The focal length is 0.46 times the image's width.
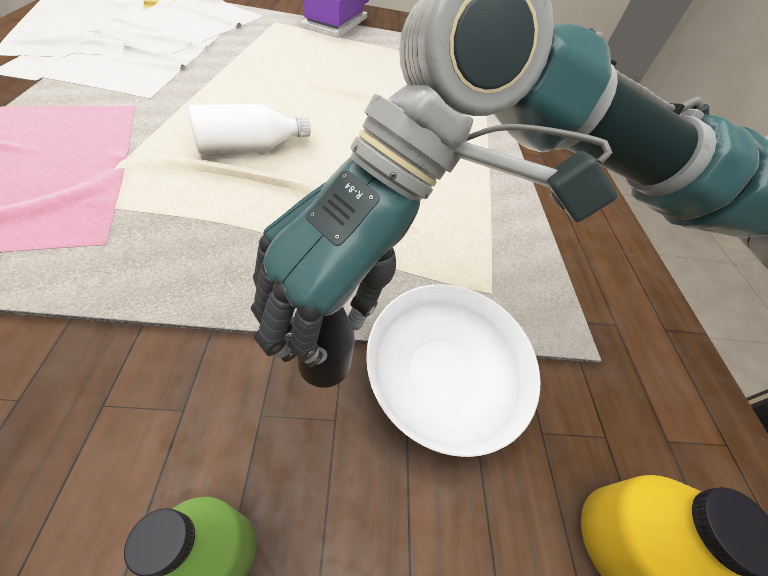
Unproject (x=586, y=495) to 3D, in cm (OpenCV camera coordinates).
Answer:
(24.4, 25.0, 44.0)

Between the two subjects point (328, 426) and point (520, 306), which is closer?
point (328, 426)

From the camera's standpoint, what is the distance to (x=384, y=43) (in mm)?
1205

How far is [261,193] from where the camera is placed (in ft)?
2.20

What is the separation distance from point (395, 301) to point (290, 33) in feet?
3.58

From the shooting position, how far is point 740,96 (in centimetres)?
219.1

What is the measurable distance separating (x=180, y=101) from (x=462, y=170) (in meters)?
0.65

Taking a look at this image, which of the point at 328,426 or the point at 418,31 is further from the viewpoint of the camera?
the point at 328,426

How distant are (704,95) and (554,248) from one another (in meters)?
2.77

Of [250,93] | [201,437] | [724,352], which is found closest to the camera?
[201,437]

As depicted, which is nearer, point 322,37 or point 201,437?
point 201,437

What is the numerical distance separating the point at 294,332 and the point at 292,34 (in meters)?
1.24

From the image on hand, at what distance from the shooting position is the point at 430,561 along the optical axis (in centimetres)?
37.9

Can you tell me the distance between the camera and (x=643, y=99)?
0.751 ft

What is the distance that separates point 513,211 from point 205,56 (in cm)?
89.9

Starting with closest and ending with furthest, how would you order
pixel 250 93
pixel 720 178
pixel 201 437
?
pixel 720 178 < pixel 201 437 < pixel 250 93

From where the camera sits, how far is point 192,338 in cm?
49.2

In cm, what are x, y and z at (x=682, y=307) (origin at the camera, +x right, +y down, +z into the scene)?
(53.9, 3.5, 65.9)

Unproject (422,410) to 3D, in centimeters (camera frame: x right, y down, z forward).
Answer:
(4.9, 15.5, 46.3)

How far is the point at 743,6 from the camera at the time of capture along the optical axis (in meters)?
2.23

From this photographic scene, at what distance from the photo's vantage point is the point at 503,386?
1.601ft

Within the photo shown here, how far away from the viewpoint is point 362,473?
420 mm

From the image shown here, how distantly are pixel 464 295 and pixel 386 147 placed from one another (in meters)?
0.34
